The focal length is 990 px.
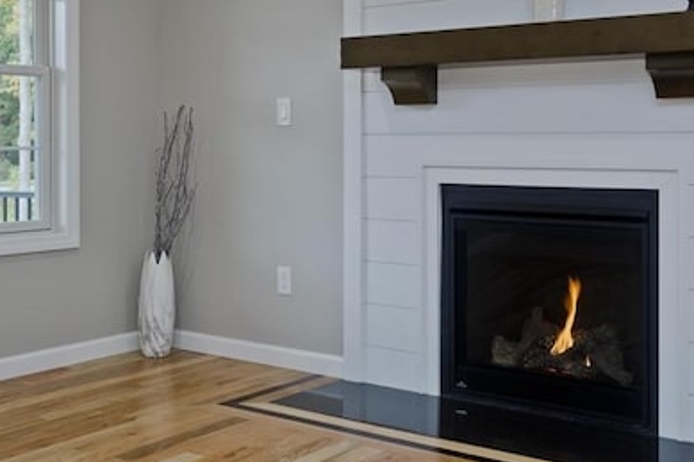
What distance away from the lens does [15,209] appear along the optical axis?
13.8ft

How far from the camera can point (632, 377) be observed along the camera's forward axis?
11.3 ft

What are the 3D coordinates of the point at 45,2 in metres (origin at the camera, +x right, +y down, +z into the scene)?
(-1.32, -1.00, 4.24)

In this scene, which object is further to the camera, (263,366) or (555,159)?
(263,366)

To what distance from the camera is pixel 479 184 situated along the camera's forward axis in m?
3.68

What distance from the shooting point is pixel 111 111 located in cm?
448

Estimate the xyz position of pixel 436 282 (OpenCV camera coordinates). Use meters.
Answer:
(0.34, 0.20, 3.81)

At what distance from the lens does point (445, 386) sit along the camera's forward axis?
3812 mm

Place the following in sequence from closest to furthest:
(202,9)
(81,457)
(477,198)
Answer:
1. (81,457)
2. (477,198)
3. (202,9)

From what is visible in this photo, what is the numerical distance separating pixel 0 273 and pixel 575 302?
2.29 meters

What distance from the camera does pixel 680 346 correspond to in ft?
10.8

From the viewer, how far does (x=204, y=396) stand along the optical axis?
12.5 feet

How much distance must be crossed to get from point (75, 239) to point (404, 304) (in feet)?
4.96

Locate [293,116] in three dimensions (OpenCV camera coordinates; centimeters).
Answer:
(-23, -49, 422)

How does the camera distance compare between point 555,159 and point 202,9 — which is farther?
point 202,9

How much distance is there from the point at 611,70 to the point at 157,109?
7.36ft

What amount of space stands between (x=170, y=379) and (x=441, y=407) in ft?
3.80

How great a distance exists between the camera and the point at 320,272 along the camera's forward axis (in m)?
4.21

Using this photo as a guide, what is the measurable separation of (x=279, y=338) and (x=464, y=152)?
49.2 inches

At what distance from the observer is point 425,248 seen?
12.5 feet

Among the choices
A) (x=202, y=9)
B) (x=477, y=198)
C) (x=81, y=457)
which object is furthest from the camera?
(x=202, y=9)

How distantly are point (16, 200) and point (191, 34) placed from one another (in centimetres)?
110

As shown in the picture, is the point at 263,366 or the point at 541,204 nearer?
the point at 541,204
